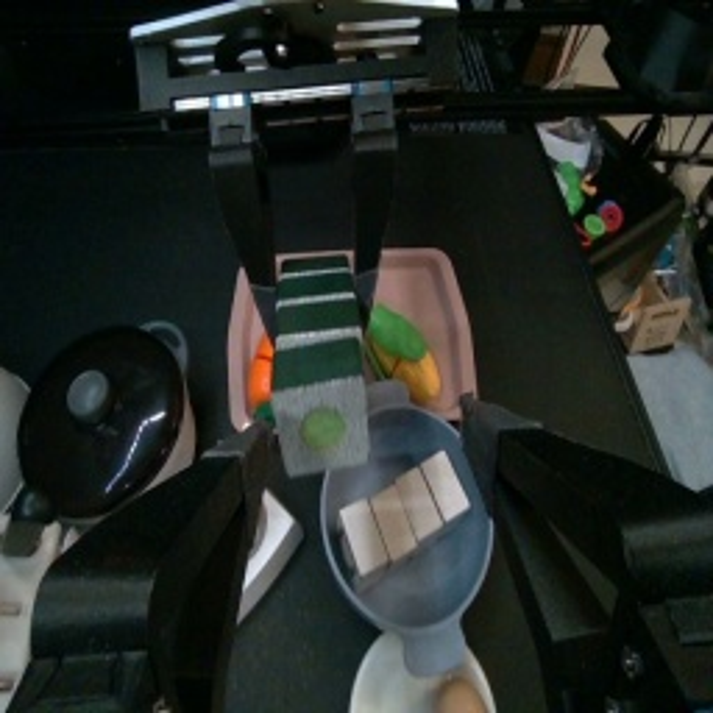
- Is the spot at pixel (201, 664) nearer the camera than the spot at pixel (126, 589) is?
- no
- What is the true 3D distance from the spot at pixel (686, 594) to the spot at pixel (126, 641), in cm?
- about 9.2 cm
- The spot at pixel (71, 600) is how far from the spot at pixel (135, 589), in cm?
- about 1.0 cm
